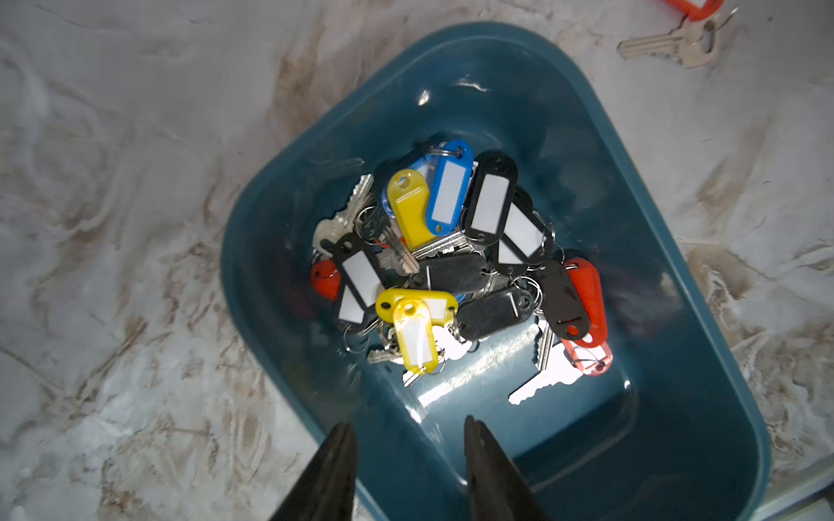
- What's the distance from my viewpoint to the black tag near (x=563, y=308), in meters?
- 0.172 m
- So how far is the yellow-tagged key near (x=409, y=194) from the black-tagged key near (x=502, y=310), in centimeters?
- 8.5 cm
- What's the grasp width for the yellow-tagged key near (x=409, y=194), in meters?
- 0.020 m
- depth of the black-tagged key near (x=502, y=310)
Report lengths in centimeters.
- 17.8 cm
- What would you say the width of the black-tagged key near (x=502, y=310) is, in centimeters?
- 2.1 cm
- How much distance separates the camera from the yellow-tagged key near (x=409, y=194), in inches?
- 6.2 in
